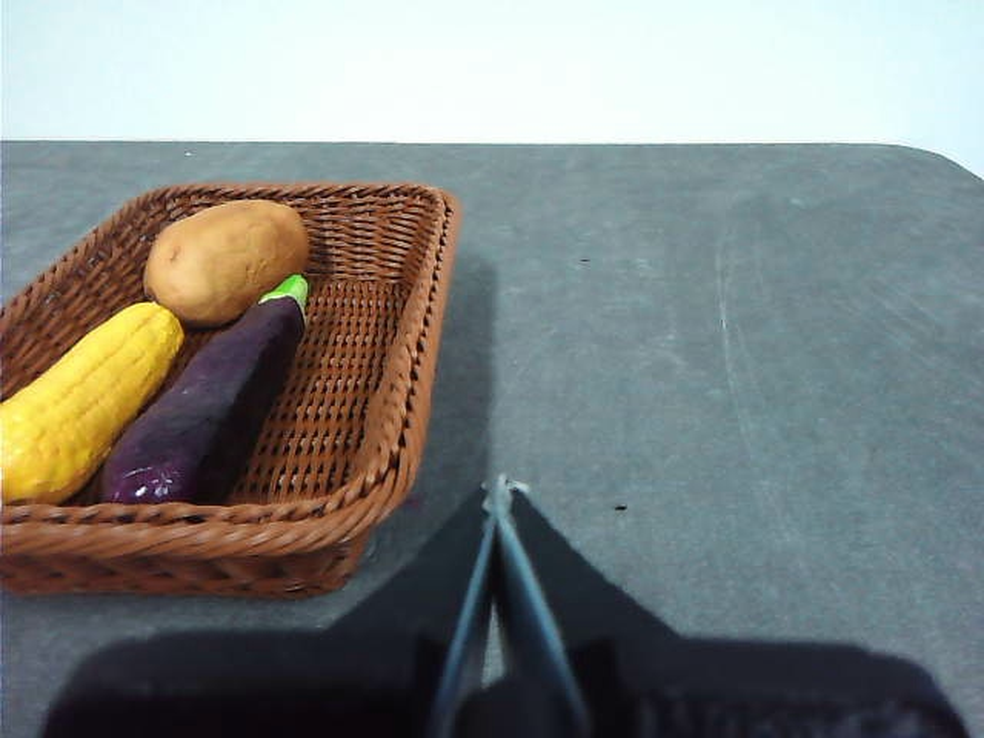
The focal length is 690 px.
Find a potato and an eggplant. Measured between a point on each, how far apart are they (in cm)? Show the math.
Potato: at (212, 262), depth ≈ 35.7 cm
Eggplant: at (186, 449), depth ≈ 24.7 cm
Offset across the image ≈ 9.1 cm
Depth offset = 35.7 − 24.7 = 11.0 cm
Straight-line distance = √(offset across the image² + depth offset²) = √(9.1² + 11.0²) = 14.3 cm
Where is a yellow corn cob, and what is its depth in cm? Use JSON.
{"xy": [63, 422], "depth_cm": 25.8}
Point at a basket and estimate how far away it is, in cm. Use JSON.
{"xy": [340, 446], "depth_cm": 31.4}
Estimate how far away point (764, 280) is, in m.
0.466
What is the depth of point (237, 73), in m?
0.687
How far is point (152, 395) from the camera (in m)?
0.304
